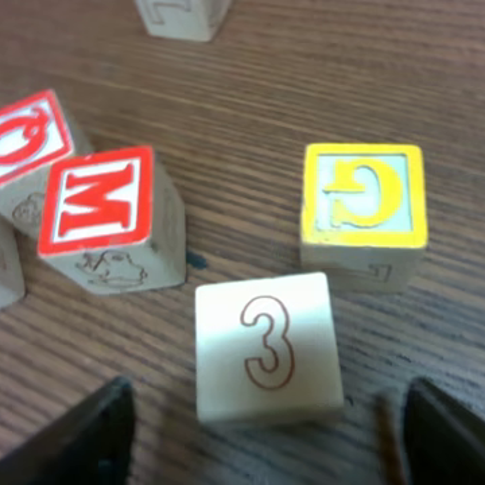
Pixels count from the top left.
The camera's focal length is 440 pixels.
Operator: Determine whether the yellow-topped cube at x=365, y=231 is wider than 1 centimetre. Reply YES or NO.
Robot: YES
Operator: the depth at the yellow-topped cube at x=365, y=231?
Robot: Roughly 10.2 centimetres.
